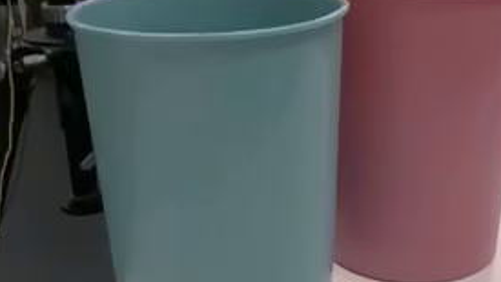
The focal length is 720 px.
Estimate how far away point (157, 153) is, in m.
0.387
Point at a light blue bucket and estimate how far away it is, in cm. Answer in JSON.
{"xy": [215, 186], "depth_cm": 39.5}
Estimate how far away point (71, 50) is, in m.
0.782
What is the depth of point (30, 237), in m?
2.530
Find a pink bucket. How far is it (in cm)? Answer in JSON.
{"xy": [423, 119], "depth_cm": 49.2}
